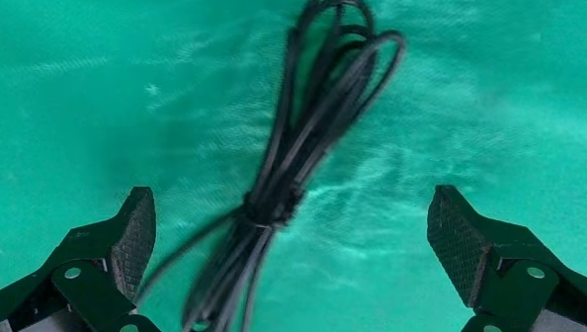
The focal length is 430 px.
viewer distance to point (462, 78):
0.159 m.
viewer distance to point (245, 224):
0.160 m.
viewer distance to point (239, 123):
0.152 m.
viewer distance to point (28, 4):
0.132 m.
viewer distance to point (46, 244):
0.156 m.
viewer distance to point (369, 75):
0.150 m.
